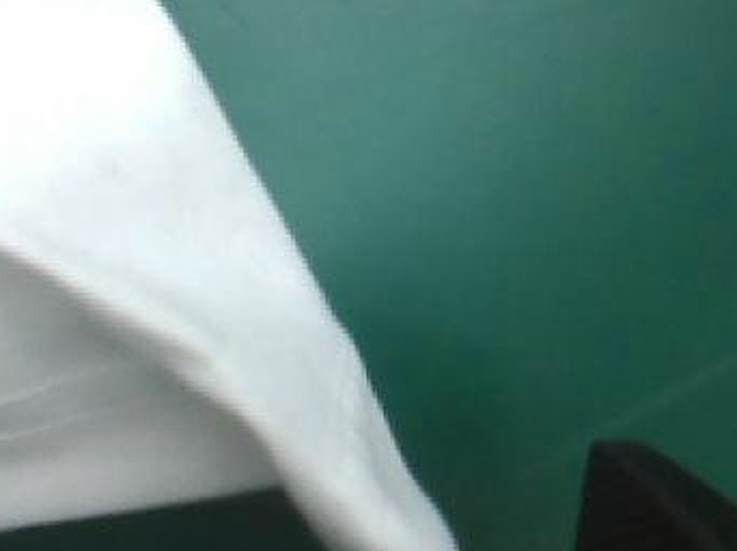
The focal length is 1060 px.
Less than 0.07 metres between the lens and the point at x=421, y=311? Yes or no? No.
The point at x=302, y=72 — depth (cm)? Around 12.9 centimetres.
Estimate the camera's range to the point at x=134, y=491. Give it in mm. Around 129 millimetres.
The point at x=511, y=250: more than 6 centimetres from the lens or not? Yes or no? Yes.
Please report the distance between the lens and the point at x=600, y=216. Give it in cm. Around 14.4 centimetres.
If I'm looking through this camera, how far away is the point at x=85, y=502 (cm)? Around 12.8 centimetres.
